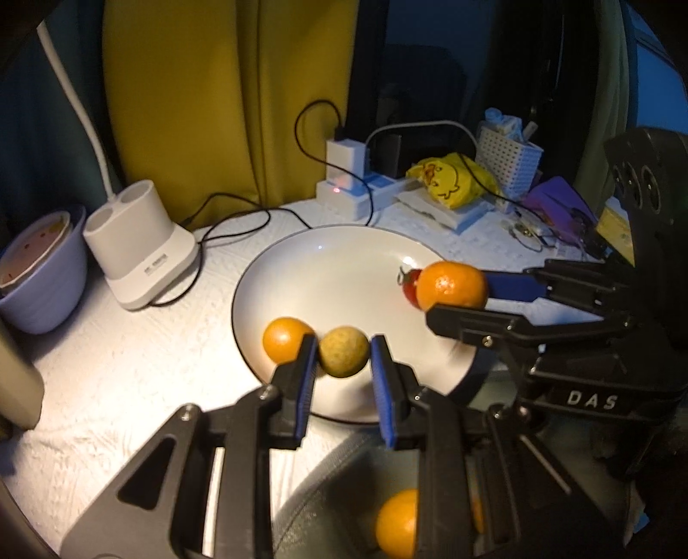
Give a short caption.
Two black robot grippers handle small round fruits over a white plate on a table.

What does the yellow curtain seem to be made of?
It seems to be made of fabric.

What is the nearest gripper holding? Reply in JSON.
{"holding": "small yellow-brown round fruit"}

How far away from the viewer does the spot at pixel <187, 332> sit (cm)?
17.9 cm

Tell me the distance from the viewpoint to the small green-brown round fruit located at <344, 351>. Use cm.
11.0 cm

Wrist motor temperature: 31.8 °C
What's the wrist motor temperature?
31.8 °C

In terms of depth, which comes first from the camera: the white plate located at <336, 267> or the large tangerine located at <452, 285>?
The large tangerine

